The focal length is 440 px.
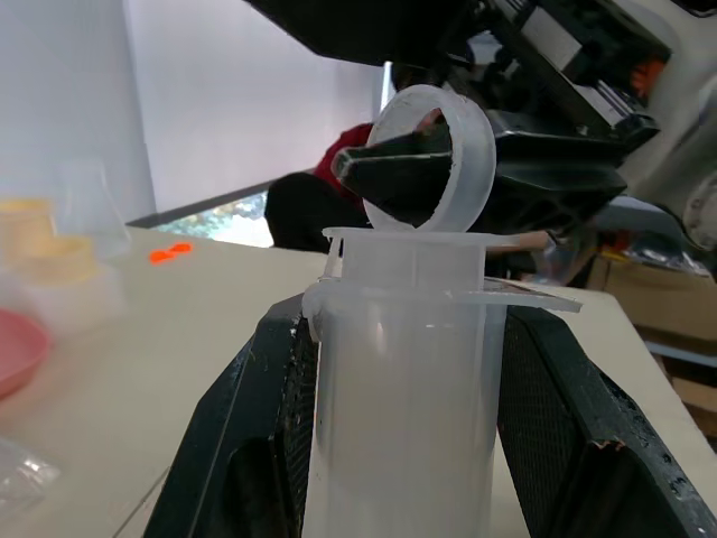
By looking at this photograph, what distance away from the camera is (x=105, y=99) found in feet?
2.658

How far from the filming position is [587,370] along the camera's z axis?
0.223ft

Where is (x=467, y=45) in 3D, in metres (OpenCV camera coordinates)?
(0.031, -0.064, 0.124)

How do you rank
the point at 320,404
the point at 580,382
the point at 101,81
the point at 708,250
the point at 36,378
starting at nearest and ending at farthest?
the point at 580,382
the point at 320,404
the point at 708,250
the point at 36,378
the point at 101,81

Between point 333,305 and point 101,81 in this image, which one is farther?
point 101,81

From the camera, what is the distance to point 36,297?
41.6 centimetres

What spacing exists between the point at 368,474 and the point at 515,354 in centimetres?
3.8

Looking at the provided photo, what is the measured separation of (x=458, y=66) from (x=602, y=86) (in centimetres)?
4.1

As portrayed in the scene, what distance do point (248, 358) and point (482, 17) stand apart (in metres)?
0.108

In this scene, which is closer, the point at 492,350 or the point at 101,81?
the point at 492,350

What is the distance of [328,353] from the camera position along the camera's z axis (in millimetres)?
90

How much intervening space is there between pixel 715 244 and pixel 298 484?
20.7 cm

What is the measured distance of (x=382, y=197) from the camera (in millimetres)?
92

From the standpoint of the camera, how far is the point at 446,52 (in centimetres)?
12.9

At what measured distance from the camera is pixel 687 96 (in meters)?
0.132

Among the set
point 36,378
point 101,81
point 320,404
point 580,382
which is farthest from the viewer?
point 101,81

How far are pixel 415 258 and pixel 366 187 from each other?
18 millimetres

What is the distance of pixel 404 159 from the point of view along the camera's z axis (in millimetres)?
87

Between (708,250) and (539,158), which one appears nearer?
(539,158)

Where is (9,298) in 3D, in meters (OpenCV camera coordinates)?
(-0.323, 0.026, 0.402)

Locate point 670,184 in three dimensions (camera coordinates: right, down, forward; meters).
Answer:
(0.124, -0.034, 0.173)

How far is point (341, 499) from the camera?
0.296ft
